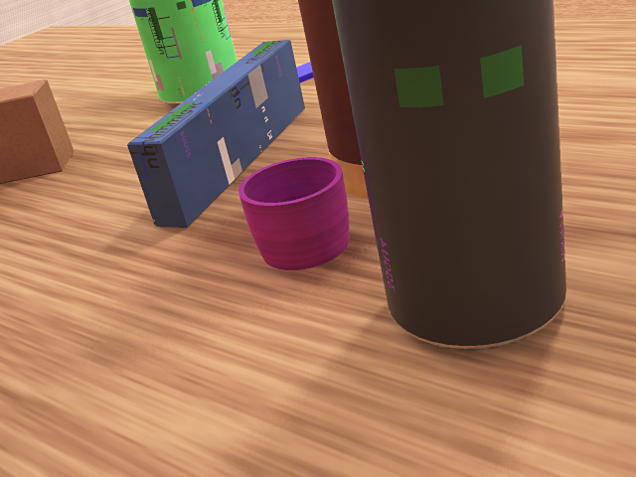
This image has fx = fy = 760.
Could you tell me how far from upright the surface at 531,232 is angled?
0 deg

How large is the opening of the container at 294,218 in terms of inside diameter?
0.034 m

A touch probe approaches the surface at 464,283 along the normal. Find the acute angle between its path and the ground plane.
0 deg

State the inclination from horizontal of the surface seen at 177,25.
90 deg

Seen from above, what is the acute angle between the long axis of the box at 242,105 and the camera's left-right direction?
68 deg

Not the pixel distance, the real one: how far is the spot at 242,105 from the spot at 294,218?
0.116 m

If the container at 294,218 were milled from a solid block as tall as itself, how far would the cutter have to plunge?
0.025 m

